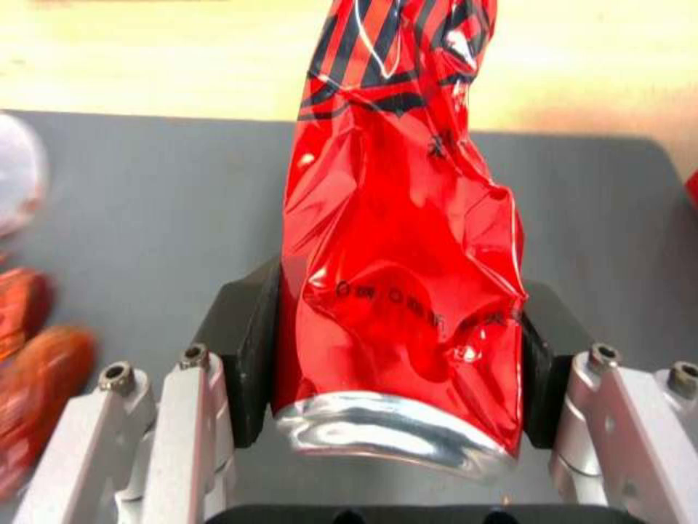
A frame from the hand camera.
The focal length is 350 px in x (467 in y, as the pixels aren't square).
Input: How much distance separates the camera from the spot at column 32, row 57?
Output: 33.7 cm.
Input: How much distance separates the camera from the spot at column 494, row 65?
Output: 33.3 cm.
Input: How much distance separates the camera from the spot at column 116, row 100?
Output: 31.1 cm.
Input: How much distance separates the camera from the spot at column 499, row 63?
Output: 33.5 cm.
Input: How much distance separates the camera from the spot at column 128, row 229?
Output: 24.6 cm.
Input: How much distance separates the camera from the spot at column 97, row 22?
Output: 36.6 cm.
